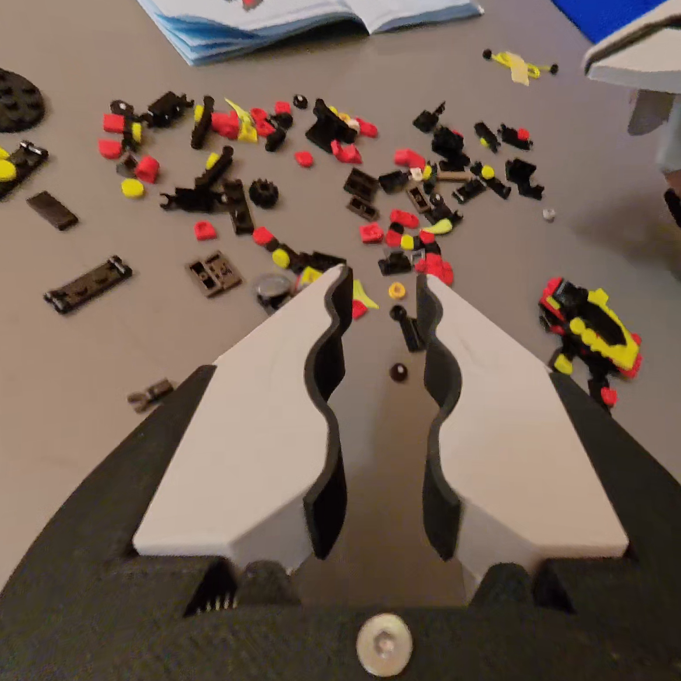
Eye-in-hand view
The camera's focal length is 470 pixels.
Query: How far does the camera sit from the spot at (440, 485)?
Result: Around 7.6 centimetres.
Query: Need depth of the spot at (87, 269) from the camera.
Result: Around 18.9 centimetres.
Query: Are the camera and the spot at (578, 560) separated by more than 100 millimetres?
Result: No.
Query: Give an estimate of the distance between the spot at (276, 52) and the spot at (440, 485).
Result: Around 27.7 centimetres.
